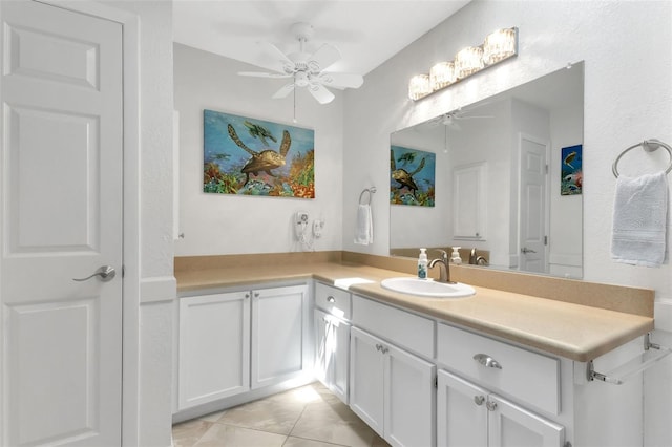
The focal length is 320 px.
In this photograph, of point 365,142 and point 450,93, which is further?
point 365,142

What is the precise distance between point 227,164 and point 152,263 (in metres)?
1.23

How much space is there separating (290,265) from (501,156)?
185 cm

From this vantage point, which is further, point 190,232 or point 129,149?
point 190,232

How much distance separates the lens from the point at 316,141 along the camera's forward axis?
3.08 metres

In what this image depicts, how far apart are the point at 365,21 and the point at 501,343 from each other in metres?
2.09

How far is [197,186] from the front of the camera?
2.53 meters

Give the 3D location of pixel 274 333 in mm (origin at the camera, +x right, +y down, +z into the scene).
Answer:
(-429, 766, 2244)

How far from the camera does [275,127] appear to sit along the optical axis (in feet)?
9.35

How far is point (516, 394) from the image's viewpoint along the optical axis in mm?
1097

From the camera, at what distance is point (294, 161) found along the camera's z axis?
2.95 metres

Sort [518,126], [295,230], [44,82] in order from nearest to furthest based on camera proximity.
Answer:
[44,82]
[518,126]
[295,230]

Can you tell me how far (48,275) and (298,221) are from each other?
1.82m

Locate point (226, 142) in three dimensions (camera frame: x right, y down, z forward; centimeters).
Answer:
(-90, -66, 262)

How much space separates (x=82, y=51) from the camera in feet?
4.73

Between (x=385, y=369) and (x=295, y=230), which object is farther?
(x=295, y=230)

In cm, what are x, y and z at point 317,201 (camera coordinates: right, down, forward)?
(-18, -21, 309)

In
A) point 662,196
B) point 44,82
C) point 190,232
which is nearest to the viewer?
point 662,196

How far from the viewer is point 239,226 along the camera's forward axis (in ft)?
8.92

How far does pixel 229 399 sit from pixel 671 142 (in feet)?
8.72

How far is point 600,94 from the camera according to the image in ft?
4.55

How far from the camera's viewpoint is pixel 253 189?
275 cm

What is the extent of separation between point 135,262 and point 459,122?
2.01 metres
